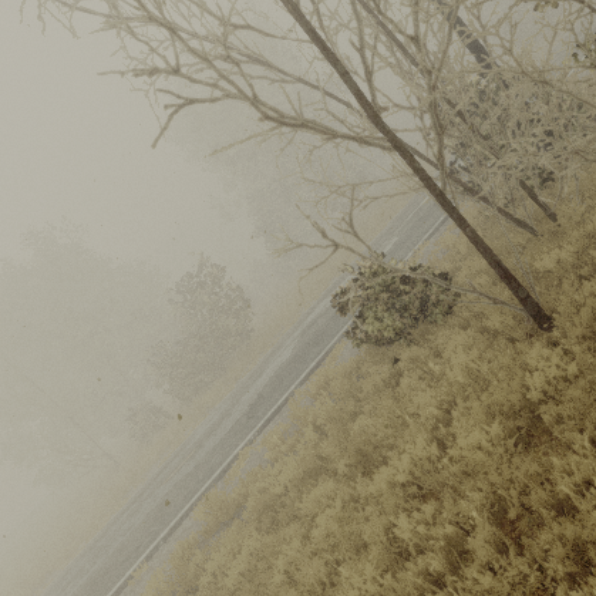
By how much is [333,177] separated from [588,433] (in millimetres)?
29767

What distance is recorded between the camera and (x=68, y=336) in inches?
1187

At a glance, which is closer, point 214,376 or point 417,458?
point 417,458

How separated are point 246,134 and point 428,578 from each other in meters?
31.9

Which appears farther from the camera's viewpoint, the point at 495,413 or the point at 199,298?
the point at 199,298

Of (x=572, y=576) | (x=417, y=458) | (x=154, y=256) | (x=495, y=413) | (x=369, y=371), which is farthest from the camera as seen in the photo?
(x=154, y=256)

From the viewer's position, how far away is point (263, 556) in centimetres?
750

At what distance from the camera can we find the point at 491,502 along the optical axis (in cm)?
495

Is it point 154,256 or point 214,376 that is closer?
point 214,376

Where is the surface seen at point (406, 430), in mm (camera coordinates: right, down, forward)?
(1568, 1881, 6757)

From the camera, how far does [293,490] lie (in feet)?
27.6

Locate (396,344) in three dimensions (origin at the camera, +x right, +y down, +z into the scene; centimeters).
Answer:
(204, 94, 953)

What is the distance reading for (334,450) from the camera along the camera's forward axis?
8.00 m

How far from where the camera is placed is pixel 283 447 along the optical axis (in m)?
10.0

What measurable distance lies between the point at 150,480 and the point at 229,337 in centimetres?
719

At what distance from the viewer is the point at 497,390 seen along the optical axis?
5557 mm

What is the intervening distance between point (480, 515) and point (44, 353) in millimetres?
32071

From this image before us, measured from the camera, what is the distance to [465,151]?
10317 mm

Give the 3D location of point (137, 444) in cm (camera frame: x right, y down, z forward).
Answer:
(-921, 828, 2727)

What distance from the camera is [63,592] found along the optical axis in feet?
47.9

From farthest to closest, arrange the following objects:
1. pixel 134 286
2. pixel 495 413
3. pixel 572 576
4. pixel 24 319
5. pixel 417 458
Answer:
pixel 134 286 → pixel 24 319 → pixel 417 458 → pixel 495 413 → pixel 572 576

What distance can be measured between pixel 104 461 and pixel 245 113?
26813mm
